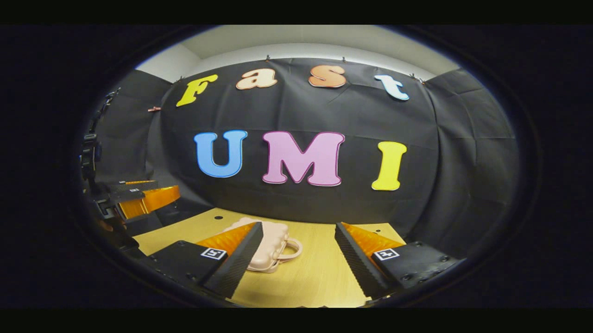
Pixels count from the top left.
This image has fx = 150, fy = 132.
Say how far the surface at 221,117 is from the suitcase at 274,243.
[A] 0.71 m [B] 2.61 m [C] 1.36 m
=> [A]
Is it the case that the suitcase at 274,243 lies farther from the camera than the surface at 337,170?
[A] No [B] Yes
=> [A]
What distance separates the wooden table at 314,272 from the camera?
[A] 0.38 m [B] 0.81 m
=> [A]
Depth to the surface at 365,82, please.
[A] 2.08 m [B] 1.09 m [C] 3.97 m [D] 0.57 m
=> [D]
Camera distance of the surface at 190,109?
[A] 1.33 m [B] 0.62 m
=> [B]
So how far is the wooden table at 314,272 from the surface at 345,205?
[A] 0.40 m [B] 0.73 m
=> [A]
